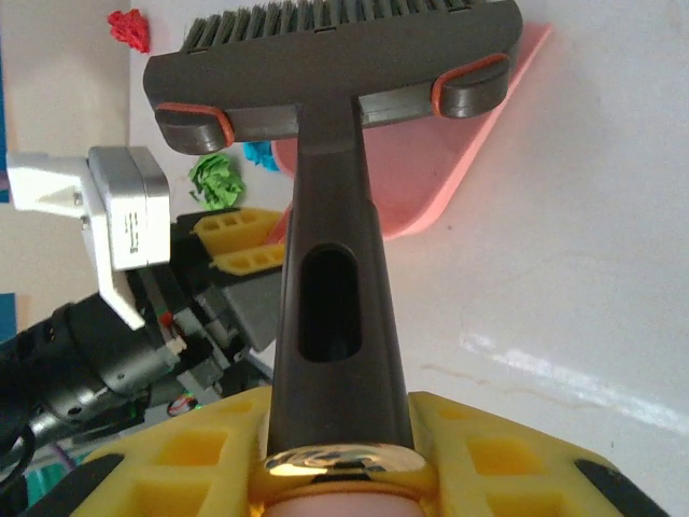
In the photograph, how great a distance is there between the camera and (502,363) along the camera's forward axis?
20.5 centimetres

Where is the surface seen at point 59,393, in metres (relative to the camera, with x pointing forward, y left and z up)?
(0.199, 0.134, -0.064)

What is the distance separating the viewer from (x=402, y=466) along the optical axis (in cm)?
6.2

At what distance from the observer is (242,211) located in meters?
0.261

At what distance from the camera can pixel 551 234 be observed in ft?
0.606

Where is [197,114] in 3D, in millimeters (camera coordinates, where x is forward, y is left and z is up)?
(140, 48, 48)

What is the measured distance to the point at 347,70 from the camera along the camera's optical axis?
0.140 metres

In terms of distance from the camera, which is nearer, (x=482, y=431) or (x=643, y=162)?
(x=482, y=431)

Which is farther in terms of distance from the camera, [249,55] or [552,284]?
[552,284]

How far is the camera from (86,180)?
6.72 inches

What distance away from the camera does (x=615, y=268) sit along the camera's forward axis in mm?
168

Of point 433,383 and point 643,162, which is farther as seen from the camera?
point 433,383

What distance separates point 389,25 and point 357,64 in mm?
24

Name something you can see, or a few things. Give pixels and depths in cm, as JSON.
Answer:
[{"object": "tabletop", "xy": [561, 372], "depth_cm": 18.5}]

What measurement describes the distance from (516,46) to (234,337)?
186 millimetres

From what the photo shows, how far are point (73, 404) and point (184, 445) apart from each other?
0.170 meters

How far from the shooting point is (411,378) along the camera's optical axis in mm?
247

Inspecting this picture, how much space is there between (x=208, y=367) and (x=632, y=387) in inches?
7.33
